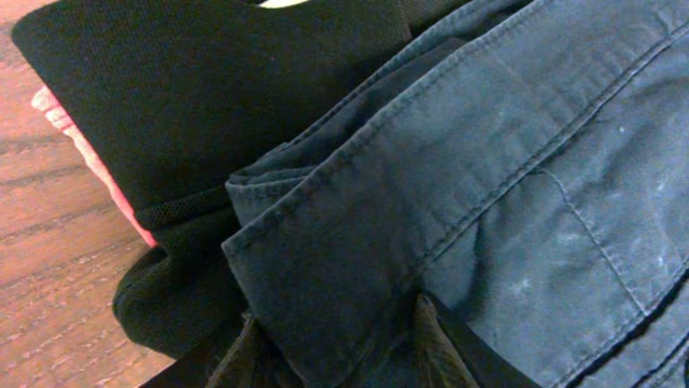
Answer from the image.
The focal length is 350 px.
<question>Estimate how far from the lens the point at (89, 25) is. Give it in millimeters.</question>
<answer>94 mm</answer>
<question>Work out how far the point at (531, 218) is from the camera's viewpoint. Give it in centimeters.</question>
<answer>10.1 cm</answer>
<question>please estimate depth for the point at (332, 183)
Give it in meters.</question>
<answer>0.089 m</answer>
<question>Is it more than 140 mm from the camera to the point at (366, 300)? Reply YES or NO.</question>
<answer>NO</answer>
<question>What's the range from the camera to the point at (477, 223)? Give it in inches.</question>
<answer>3.9 in</answer>
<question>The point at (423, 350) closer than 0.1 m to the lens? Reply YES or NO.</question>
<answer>YES</answer>
